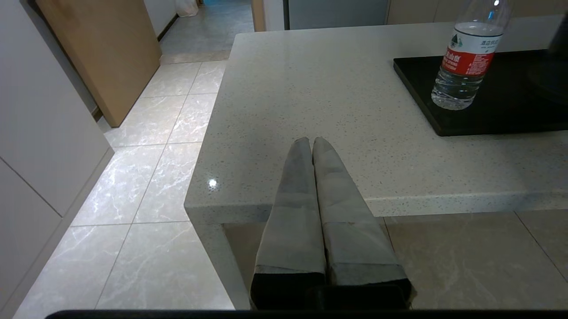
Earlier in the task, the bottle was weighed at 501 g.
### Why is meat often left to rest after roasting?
Resting lets the juices settle back through the meat, so less is lost when it is cut.

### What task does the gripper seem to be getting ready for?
Possibly picking up an item from the table

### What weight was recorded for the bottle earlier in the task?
501 g

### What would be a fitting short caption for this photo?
Robot gripper approaching a speckled tabletop

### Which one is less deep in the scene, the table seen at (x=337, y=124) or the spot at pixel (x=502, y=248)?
table seen at (x=337, y=124)

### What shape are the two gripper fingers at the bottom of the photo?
They are long wedges that taper toward their tips.

